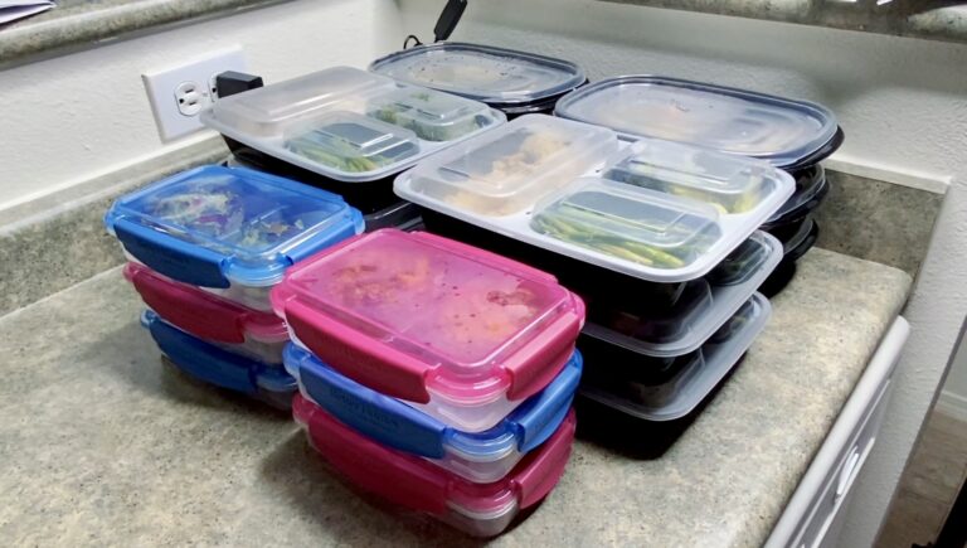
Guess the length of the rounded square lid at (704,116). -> about 9.0 inches
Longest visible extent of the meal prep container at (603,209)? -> about 10.1 inches
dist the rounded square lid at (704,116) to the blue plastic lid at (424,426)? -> about 16.0 inches
